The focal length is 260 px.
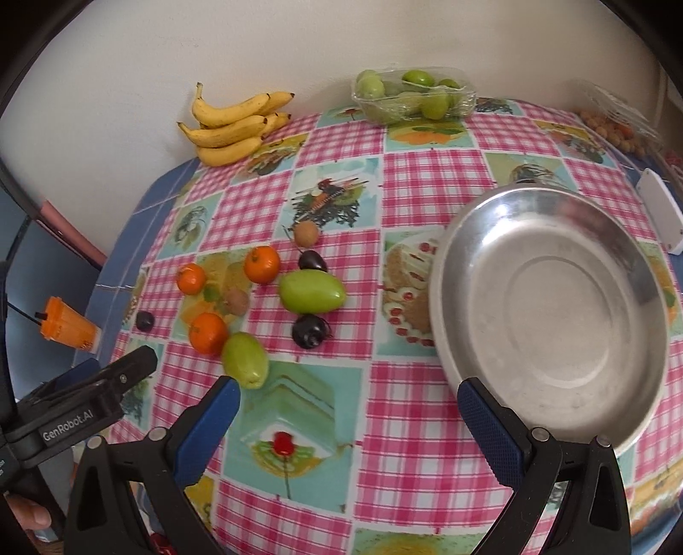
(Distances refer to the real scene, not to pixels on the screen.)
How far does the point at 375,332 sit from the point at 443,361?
0.220 ft

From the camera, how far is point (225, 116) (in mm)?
352

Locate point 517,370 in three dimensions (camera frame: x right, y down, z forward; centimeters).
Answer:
(12.5, 5.1, 15.7)

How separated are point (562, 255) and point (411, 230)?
150 mm

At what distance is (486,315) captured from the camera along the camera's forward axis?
18.0 centimetres

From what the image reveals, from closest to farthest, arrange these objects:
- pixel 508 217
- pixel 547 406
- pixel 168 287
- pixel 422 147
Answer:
pixel 547 406, pixel 508 217, pixel 422 147, pixel 168 287

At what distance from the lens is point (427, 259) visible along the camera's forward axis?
0.216 metres

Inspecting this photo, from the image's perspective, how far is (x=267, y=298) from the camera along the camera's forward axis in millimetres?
248

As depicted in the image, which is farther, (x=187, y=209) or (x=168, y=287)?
(x=187, y=209)

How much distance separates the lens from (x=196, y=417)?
7.2cm

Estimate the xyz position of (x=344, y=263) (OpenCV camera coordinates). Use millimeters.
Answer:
(-1, -34, 239)

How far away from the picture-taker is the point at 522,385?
151 mm

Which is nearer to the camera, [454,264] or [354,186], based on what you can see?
[454,264]

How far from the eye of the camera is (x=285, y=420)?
190 millimetres

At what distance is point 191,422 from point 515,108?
1.796ft

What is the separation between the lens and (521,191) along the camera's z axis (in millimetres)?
181

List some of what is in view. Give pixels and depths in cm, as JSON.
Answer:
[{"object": "empty steel plate", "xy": [551, 299], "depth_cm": 16.8}]

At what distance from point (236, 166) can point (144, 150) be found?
41.9 centimetres
